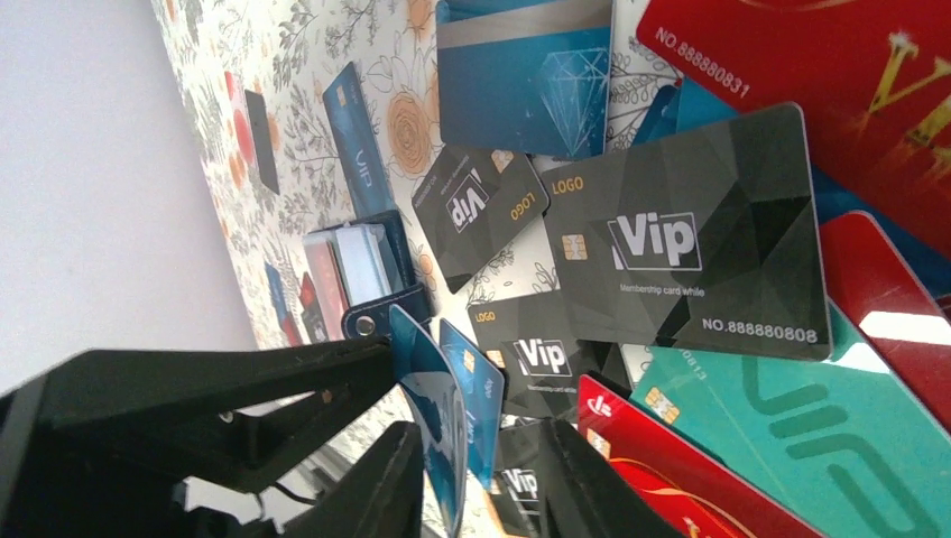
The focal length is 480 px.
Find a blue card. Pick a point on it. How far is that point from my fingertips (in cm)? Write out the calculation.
Where the fingertips would meet: at (487, 444), depth ≈ 9.5 cm
Blue card: at (358, 150), depth ≈ 27.7 cm
Forward = object depth - fingertip depth = 27.7 - 9.5 = 18.2 cm
Right of the fingertips ≈ -7.1 cm
Down from the fingertips ≈ -10.4 cm
Distance = sqrt(forward^2 + right^2 + down^2) = sqrt(18.2^2 + (-7.1)^2 + (-10.4)^2) = 22.1 cm
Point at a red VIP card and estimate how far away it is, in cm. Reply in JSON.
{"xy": [701, 498], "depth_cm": 14.4}
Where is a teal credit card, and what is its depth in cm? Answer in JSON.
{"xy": [816, 428], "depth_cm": 11.0}
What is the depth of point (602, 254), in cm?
14.9
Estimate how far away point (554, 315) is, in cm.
18.0
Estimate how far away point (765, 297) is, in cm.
10.9
